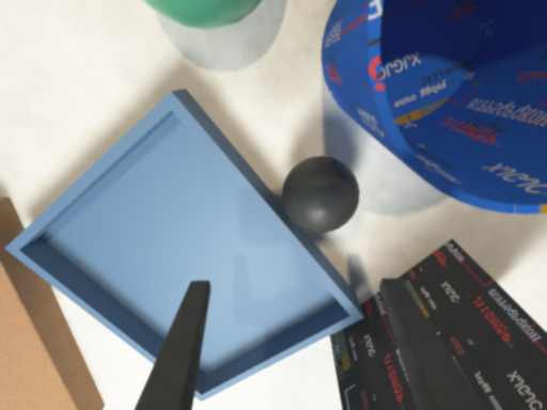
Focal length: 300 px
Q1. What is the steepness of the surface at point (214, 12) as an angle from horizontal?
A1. roughly 65 deg

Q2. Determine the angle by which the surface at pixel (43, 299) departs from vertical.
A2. roughly 0 deg

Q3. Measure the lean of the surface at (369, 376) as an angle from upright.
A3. roughly 0 deg

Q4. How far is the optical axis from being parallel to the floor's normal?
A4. roughly 24 deg

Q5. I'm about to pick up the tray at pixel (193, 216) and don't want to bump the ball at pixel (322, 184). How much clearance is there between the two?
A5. roughly 5 millimeters

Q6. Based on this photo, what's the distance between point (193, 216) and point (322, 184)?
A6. roughly 90 millimeters

